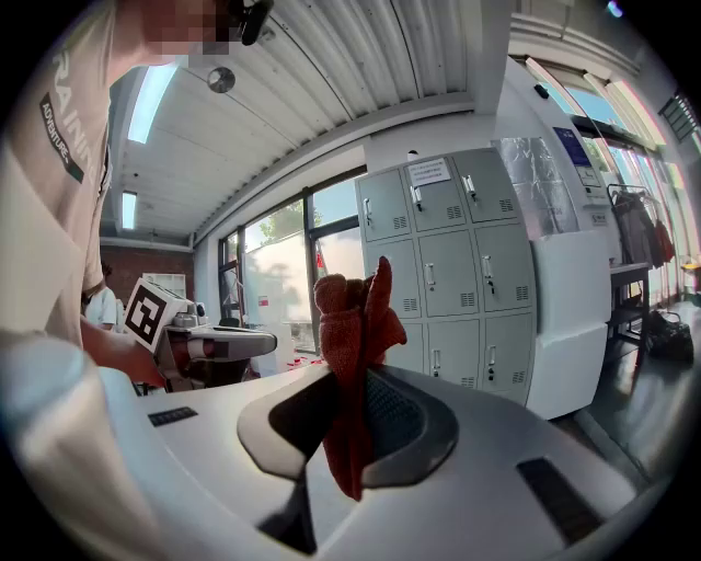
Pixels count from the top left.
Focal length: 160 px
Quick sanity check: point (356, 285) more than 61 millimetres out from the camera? yes
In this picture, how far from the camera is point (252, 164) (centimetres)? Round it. 180 centimetres
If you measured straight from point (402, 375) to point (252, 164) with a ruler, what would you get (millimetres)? 2750 millimetres
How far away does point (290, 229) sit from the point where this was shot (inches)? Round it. 89 inches
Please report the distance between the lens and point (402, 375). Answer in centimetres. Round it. 8 centimetres
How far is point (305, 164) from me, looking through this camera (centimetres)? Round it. 178 centimetres
